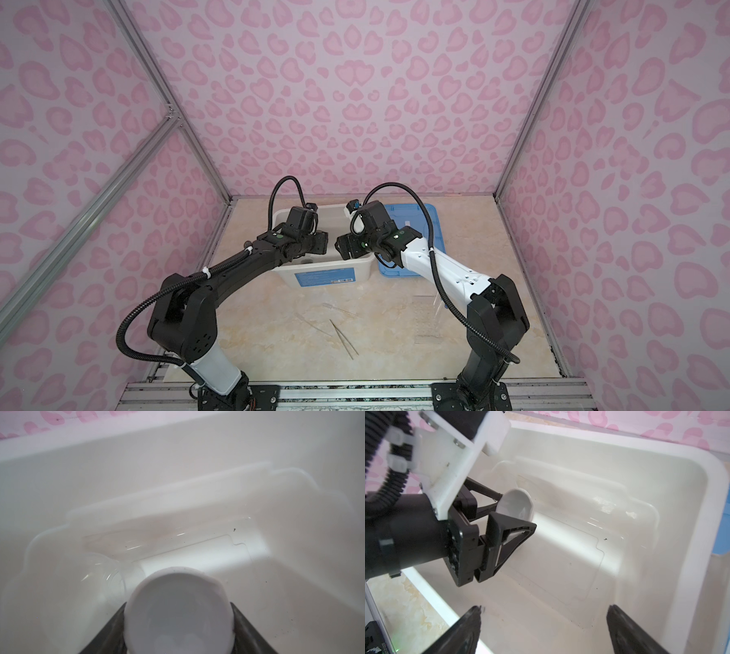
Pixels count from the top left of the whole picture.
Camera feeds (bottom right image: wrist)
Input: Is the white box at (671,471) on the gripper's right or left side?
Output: right
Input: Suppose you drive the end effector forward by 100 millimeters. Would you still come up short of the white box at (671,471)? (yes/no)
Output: no
